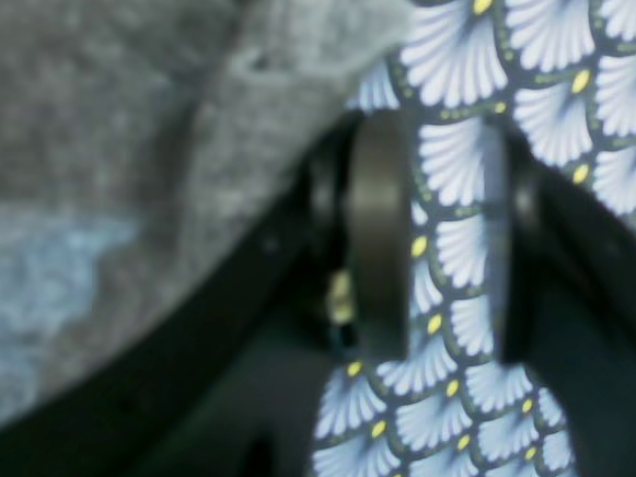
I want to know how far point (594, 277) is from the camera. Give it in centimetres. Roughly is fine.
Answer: 7 cm
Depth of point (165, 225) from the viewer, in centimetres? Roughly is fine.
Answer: 13 cm
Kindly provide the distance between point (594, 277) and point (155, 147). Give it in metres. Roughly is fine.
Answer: 0.08 m
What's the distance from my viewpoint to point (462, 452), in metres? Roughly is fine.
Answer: 0.21 m
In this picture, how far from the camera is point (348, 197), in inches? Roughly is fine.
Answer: 4 in
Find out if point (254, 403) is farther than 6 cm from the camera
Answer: yep
